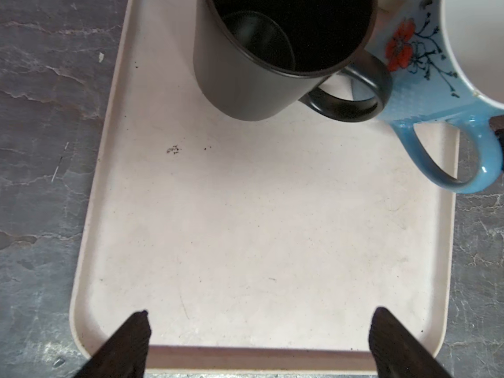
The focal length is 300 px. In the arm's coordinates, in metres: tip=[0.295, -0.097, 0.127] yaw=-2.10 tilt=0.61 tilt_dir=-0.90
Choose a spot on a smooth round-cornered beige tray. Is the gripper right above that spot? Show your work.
Smooth round-cornered beige tray: pixel (252, 237)
Where the gripper would land: (215, 253)
Gap right in the picture ≈ 0.026 m
Gap up in the picture ≈ 0.009 m
Picture right, in the arm's axes = (cos(yaw), sin(yaw)) = (cos(-2.10), sin(-2.10)) = (-0.505, -0.863)
Picture up, in the arm's axes = (-sin(yaw), cos(yaw)) = (0.863, -0.505)
Move = gap right * picture right + gap up * picture up = 0.026 * (-0.505, -0.863) + 0.009 * (0.863, -0.505) = (-0.005, -0.027) m
Goal = tip + move = (0.295, -0.097) + (-0.005, -0.027) = (0.290, -0.124) m
Length of the move = sqrt((-0.005)^2 + (-0.027)^2) = 0.027 m
Lined up (within 0.02 m)? 0.027 >= 0.02, so no
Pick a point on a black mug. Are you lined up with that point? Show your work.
Black mug: pixel (242, 90)
Where the gripper would land: (215, 253)
Gap right in the picture ≈ 0.007 m
Gap up in the picture ≈ 0.090 m
Picture right, in the arm's axes = (cos(yaw), sin(yaw)) = (cos(-2.10), sin(-2.10)) = (-0.505, -0.863)
Picture up, in the arm's axes = (-sin(yaw), cos(yaw)) = (0.863, -0.505)
Move = gap right * picture right + gap up * picture up = 0.007 * (-0.505, -0.863) + 0.090 * (0.863, -0.505) = (0.074, -0.051) m
Goal = tip + move = (0.295, -0.097) + (0.074, -0.051) = (0.369, -0.148) m
Length of the move = sqrt(0.074^2 + (-0.051)^2) = 0.090 m
Lined up (within 0.02 m)? 0.090 >= 0.02, so no
